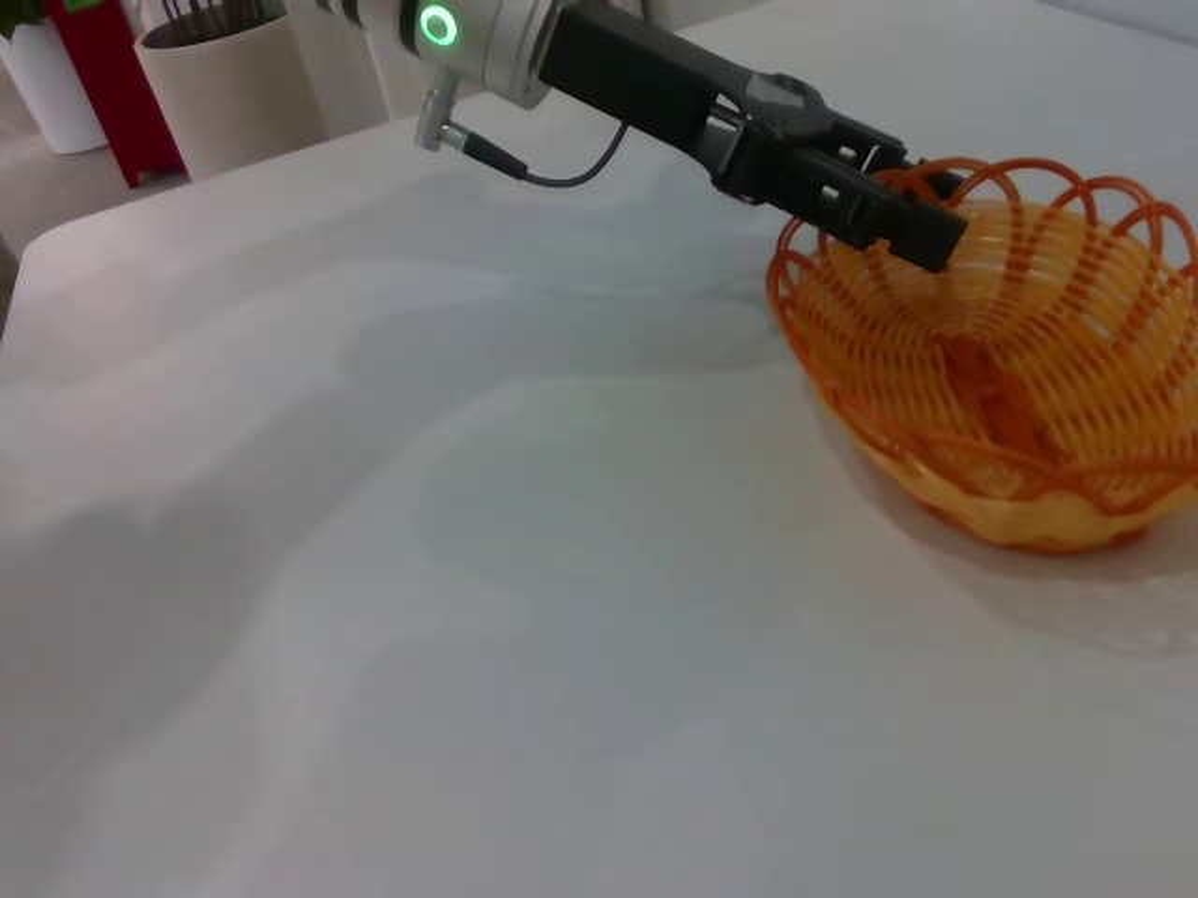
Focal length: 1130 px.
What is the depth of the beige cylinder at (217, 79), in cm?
190.6
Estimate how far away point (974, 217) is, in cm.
40.9
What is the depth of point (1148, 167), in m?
0.479
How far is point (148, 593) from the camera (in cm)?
37.5
